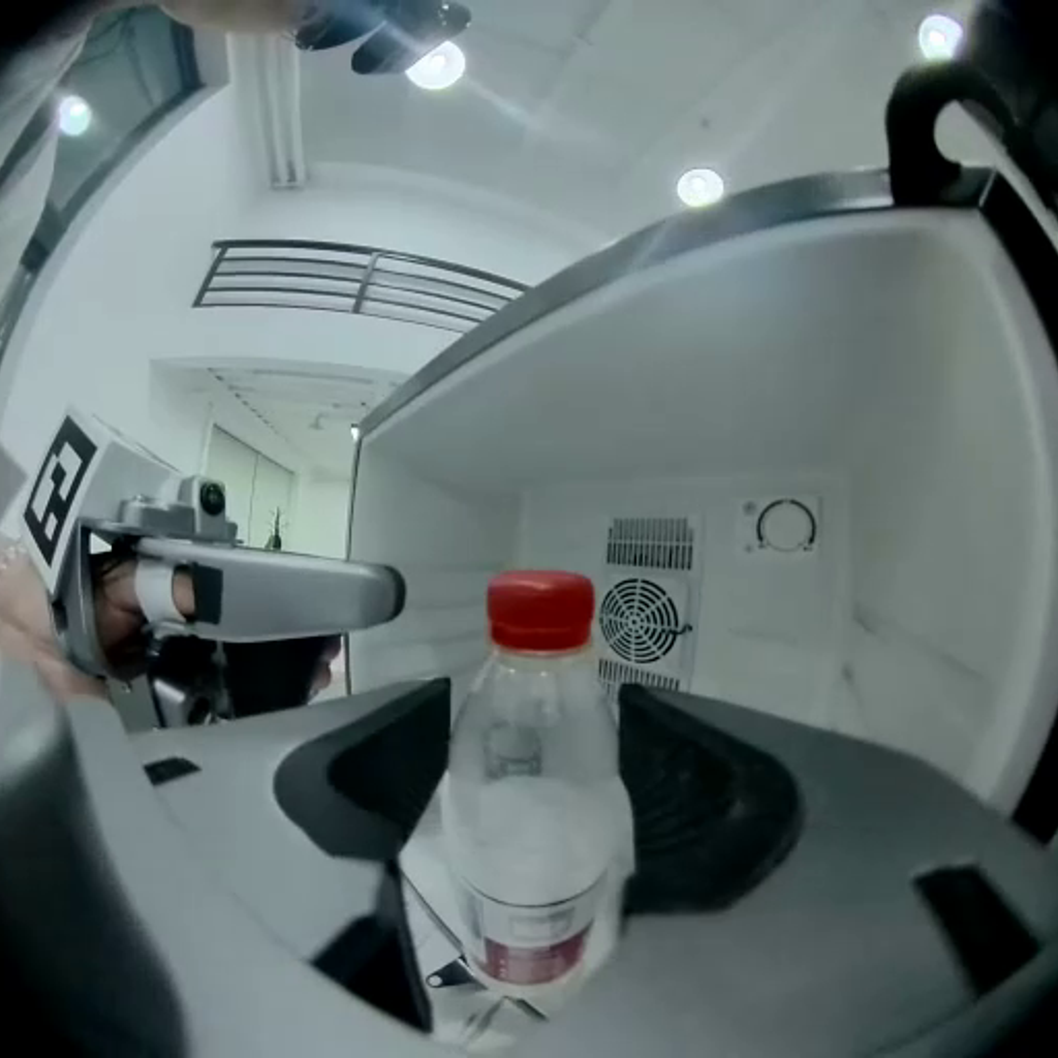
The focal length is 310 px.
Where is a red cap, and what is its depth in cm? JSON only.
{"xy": [536, 608], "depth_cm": 7.4}
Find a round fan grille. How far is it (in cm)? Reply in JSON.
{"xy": [641, 618], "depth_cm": 27.4}
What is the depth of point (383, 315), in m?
2.255
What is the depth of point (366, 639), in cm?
27.0
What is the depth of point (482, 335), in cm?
13.6
